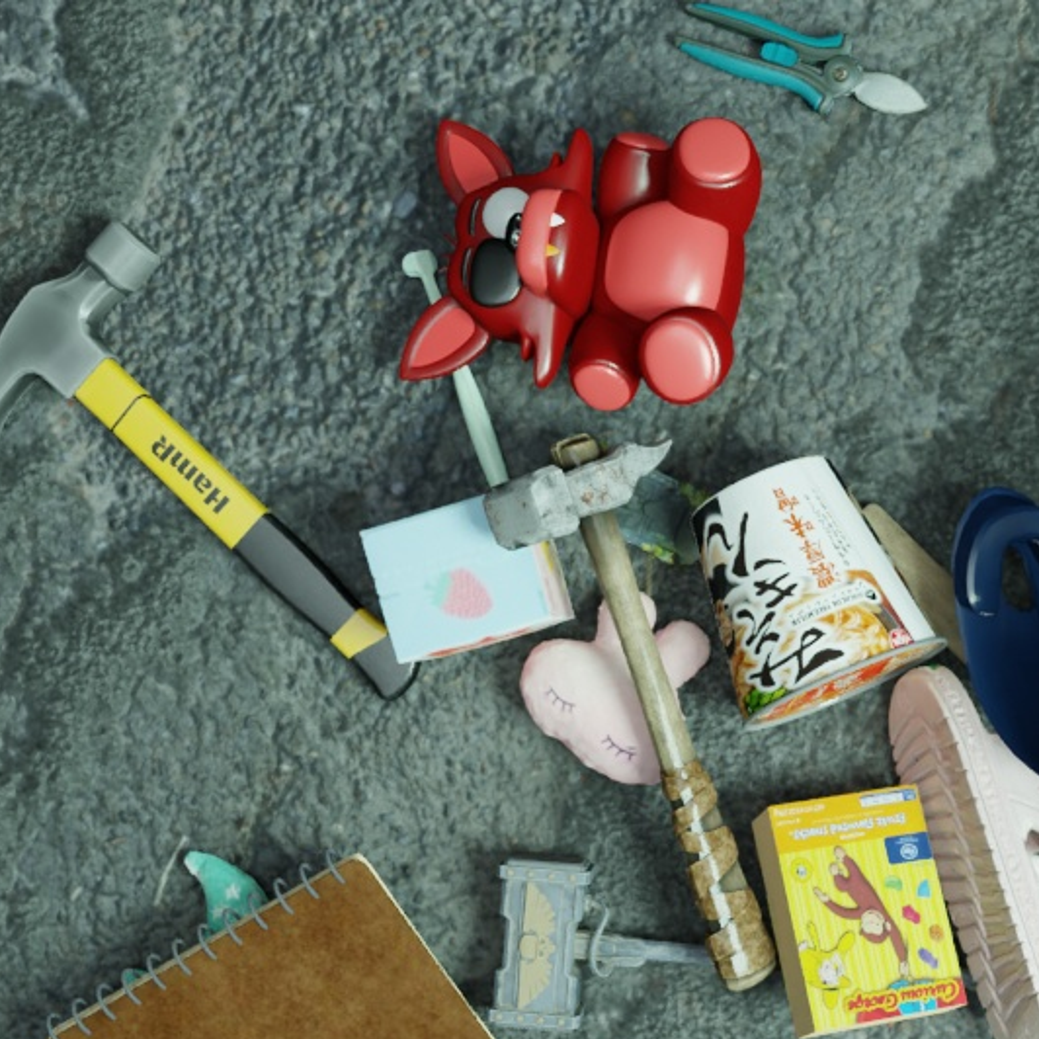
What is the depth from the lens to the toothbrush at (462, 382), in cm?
105.8
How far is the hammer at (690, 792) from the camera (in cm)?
99.1
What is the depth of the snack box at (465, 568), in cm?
102.3
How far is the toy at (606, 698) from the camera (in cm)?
104.3
